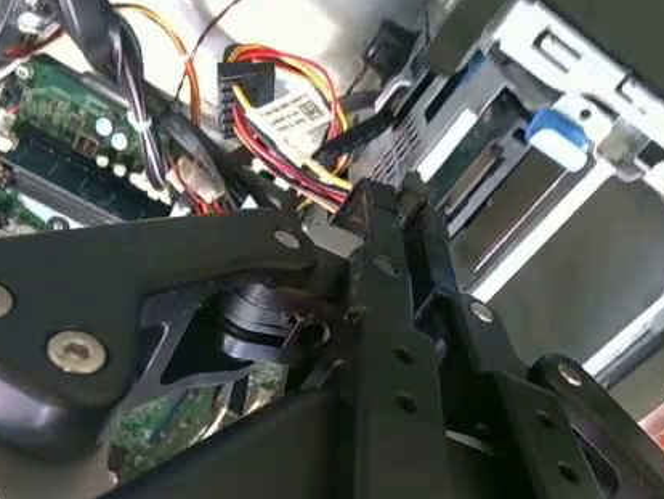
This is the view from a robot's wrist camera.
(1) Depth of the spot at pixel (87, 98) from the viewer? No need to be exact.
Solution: 31 cm
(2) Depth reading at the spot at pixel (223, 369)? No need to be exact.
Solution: 11 cm
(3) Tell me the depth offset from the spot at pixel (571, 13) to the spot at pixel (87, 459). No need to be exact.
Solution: -7 cm
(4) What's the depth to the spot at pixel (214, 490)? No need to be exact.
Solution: 7 cm
